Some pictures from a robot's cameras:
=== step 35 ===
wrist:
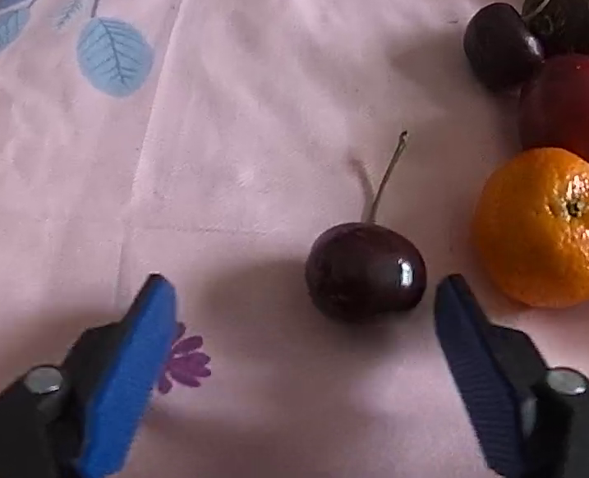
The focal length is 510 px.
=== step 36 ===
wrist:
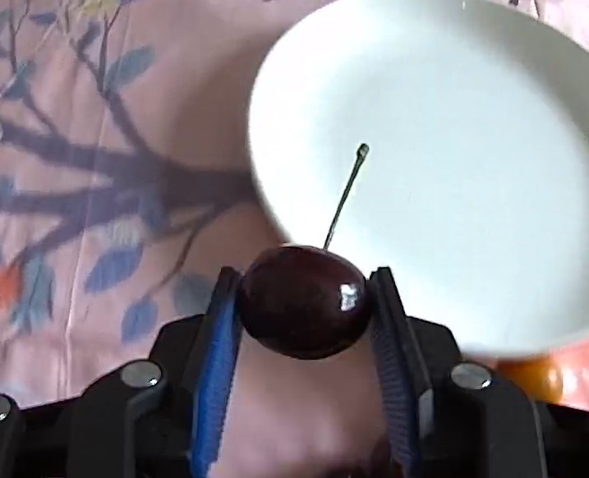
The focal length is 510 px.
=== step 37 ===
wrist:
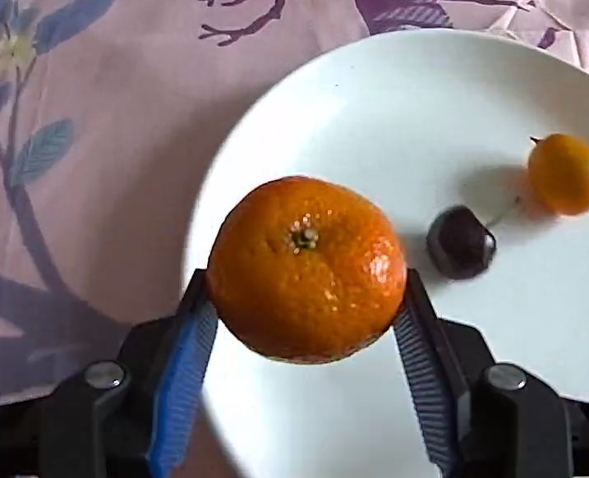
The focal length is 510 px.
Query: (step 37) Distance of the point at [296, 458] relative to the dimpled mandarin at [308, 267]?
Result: approximately 9.6 centimetres
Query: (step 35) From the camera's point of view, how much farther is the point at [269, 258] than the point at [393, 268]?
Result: approximately 2.3 centimetres
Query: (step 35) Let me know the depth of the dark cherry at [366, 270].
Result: approximately 11.8 centimetres
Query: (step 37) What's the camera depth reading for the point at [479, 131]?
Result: approximately 23.8 centimetres
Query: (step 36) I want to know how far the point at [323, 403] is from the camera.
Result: approximately 22.0 centimetres
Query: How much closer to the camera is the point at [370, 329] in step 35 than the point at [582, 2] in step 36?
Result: 22.7 centimetres
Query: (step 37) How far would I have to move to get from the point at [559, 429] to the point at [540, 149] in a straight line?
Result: approximately 17.9 centimetres
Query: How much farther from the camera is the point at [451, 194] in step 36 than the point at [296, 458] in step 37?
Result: 10.4 centimetres
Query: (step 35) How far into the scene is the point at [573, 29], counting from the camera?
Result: approximately 14.4 centimetres
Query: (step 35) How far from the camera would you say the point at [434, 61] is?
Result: approximately 17.1 centimetres
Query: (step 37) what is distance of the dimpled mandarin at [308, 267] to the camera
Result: approximately 9.9 centimetres
